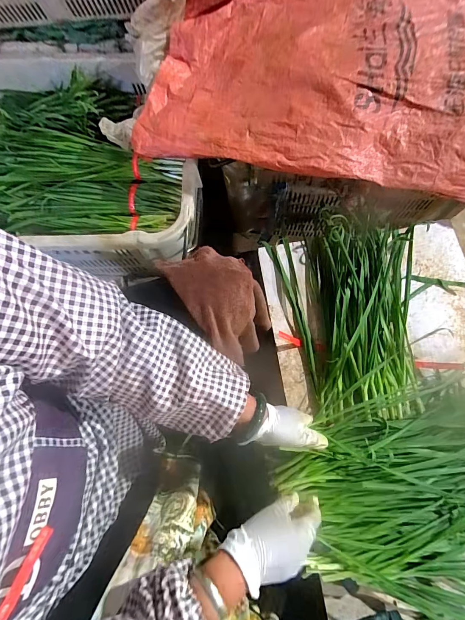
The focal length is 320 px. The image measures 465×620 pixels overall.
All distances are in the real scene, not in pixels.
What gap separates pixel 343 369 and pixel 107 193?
0.592 metres

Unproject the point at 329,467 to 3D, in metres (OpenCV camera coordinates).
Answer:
(0.151, 0.242, 0.470)

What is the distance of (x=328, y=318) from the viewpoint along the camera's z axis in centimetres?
58.2

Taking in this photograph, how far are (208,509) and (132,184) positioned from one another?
0.666m

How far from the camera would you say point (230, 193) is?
31.14 inches

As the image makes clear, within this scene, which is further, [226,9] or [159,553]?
[226,9]

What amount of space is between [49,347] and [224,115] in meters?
0.540

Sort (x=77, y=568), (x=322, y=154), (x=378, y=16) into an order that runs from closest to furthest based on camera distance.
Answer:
(x=77, y=568) → (x=322, y=154) → (x=378, y=16)

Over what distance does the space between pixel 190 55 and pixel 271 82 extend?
7.90 inches

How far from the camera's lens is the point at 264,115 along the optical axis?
60.0 cm

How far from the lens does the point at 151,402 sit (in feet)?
1.267

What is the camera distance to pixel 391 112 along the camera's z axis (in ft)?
1.919

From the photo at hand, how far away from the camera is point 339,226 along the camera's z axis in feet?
1.991

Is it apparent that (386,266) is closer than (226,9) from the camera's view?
Yes

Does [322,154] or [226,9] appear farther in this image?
[226,9]

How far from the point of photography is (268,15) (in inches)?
27.76

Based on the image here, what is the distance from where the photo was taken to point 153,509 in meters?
0.517

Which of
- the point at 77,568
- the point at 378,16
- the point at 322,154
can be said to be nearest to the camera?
the point at 77,568

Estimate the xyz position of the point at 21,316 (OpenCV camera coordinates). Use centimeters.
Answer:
(-16.7, 0.6, 26.8)

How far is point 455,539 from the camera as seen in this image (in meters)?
0.450

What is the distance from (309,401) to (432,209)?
0.592 m

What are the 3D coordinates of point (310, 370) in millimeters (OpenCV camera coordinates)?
(147, 111, 566)

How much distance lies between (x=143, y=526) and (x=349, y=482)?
12.64 inches
